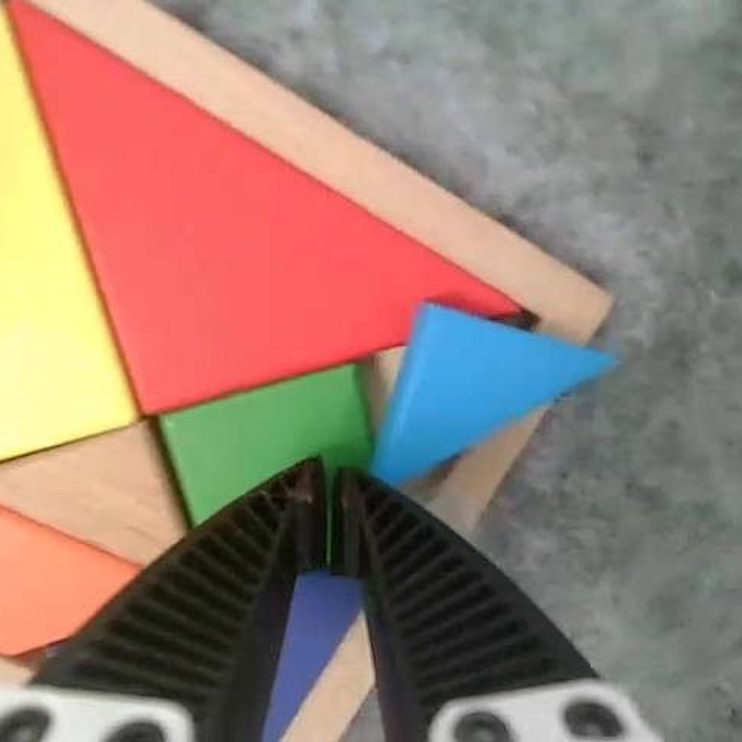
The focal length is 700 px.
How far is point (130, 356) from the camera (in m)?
0.122
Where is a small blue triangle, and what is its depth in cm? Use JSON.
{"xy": [472, 374], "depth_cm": 12.1}
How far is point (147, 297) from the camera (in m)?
0.120
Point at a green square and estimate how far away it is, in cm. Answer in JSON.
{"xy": [232, 441], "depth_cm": 12.6}
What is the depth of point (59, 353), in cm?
12.1
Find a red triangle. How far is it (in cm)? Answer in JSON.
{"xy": [246, 277], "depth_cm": 12.1}
